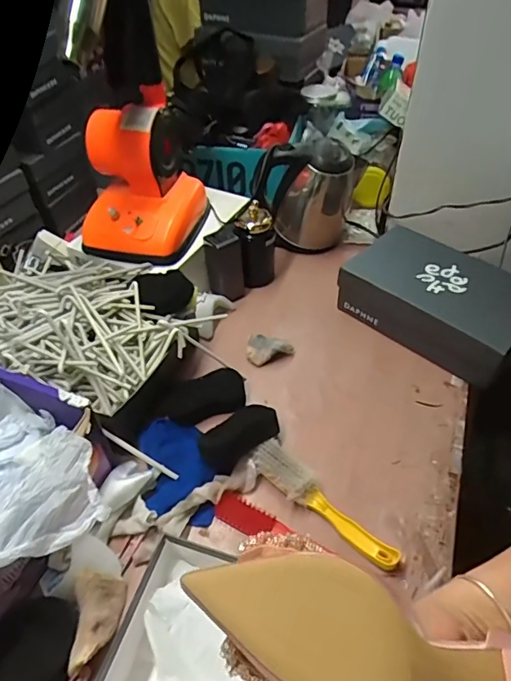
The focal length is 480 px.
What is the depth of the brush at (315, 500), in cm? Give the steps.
Edge pixels: (258, 446), (394, 571)
True span across the line of sight ≈ 24.0 cm
Apparent span = √((394 − 258)² + (571 − 446)²) = 185 px
Depth = focal length × true span / apparent span = 480 × 24.0 / 185 = 62.3 cm
